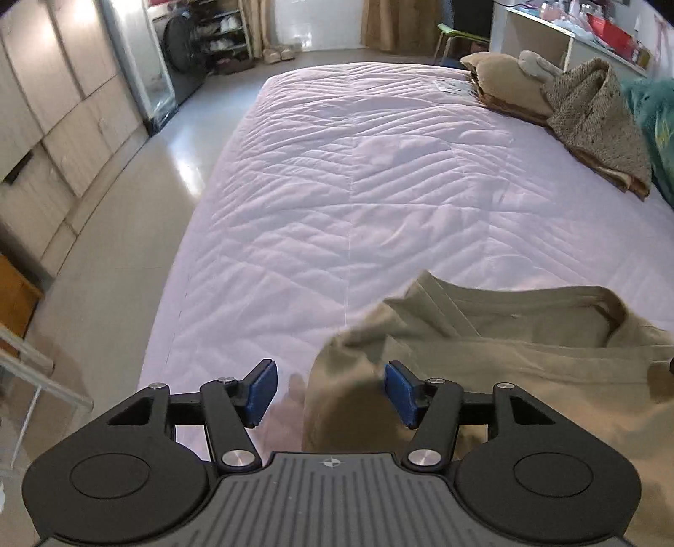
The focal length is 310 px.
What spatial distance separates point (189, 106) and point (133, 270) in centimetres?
150.5

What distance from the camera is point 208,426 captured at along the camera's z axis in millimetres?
74

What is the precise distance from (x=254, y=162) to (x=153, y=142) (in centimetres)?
174.3

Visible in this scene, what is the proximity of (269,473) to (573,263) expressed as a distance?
1.115ft

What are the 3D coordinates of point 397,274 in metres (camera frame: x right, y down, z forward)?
(0.051, -0.013, 0.265)

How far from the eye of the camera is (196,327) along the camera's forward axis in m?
0.253

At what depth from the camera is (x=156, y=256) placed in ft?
3.416

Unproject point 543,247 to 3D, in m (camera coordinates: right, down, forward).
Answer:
(0.212, -0.044, 0.275)

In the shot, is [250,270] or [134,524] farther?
[250,270]

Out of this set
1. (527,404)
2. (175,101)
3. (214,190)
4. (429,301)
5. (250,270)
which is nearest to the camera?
(527,404)

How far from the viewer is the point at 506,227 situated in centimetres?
29.0

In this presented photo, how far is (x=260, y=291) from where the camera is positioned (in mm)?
265

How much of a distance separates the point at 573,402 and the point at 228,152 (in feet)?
1.570

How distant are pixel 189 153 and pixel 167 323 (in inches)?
59.35

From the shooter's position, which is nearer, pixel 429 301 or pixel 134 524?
pixel 134 524

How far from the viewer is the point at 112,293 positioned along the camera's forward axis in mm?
968

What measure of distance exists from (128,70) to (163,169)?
2.478ft

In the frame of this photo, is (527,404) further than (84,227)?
No

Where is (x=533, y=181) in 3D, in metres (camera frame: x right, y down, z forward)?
(0.249, -0.137, 0.331)

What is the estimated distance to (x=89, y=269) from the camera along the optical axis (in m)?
1.045

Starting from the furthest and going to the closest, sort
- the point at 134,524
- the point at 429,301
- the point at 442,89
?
1. the point at 442,89
2. the point at 429,301
3. the point at 134,524

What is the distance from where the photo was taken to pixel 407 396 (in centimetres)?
10.8

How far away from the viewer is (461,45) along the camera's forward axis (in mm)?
1637
